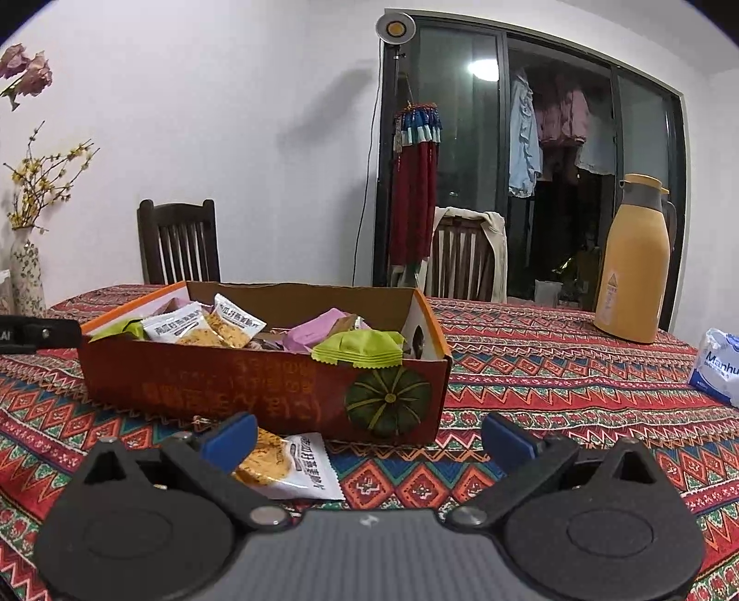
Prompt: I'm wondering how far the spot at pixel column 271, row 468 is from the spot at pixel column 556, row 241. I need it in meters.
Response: Best guess: 3.809 m.

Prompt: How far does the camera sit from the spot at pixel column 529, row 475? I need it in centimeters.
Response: Roughly 6.9 cm from the viewpoint.

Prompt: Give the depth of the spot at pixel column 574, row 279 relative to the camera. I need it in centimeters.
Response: Roughly 334.4 cm.

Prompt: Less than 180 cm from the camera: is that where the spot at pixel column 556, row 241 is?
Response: Nope

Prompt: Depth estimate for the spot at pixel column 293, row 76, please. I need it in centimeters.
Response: I'd estimate 159.0 cm.

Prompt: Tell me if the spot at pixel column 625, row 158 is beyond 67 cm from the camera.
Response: Yep

